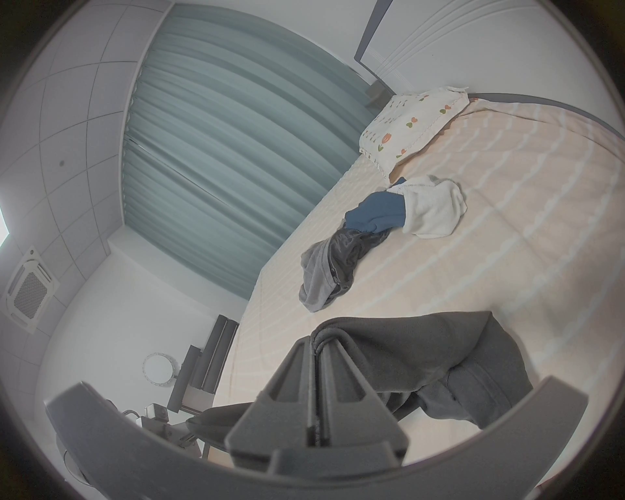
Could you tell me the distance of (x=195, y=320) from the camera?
7.921ft

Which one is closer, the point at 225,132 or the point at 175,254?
the point at 225,132

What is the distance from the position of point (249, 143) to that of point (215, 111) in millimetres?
459

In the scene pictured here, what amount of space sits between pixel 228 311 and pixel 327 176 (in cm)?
260.9

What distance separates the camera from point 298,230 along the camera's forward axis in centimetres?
136.9

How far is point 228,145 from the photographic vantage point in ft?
4.276

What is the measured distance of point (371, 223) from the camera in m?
0.409

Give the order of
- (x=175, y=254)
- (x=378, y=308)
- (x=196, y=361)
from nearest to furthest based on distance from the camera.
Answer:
(x=378, y=308)
(x=196, y=361)
(x=175, y=254)

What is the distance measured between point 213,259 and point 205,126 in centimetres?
179.1

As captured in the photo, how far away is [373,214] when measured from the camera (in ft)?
1.271

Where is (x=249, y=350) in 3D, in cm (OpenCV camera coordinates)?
(-35.3, 56.2, 82.6)

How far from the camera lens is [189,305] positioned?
2433 millimetres

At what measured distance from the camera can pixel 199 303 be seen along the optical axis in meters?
2.382

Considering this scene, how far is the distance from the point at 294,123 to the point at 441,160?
1241 millimetres

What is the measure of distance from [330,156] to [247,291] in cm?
241.0

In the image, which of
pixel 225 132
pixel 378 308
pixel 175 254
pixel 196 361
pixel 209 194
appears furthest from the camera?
pixel 175 254

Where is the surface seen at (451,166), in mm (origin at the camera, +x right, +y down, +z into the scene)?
(358, -214, 327)

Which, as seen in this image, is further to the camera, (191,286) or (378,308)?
(191,286)

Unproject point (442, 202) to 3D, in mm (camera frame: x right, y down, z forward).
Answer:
(238, -87, 254)

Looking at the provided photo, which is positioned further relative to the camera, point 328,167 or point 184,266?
point 184,266

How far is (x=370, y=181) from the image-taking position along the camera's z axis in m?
0.686

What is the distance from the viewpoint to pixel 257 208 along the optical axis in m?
1.713

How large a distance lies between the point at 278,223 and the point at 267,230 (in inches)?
6.81
